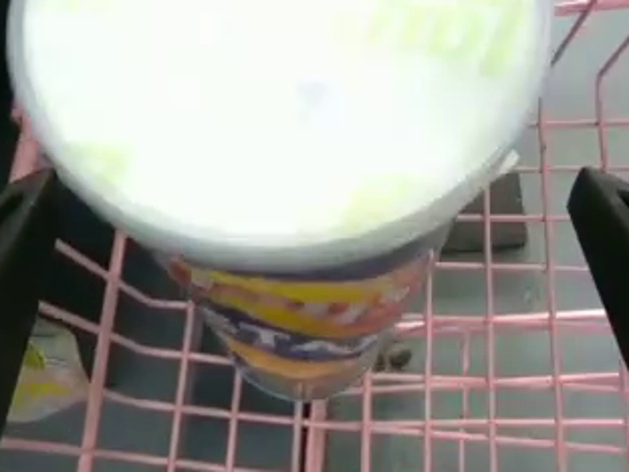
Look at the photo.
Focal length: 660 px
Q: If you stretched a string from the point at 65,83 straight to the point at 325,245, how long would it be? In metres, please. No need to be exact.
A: The point at 65,83 and the point at 325,245 sit about 0.04 m from each other.
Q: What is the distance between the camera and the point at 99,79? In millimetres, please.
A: The estimated depth of the point at 99,79 from the camera is 85 mm.
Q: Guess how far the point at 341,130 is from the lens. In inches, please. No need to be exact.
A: From where the picture was taken, the point at 341,130 is about 3 in away.
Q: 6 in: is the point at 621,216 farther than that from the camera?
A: no
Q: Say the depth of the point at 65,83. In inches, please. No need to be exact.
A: Looking through the camera, the point at 65,83 is about 3 in away.
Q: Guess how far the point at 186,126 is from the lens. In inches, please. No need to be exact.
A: From the lens, the point at 186,126 is about 3 in away.
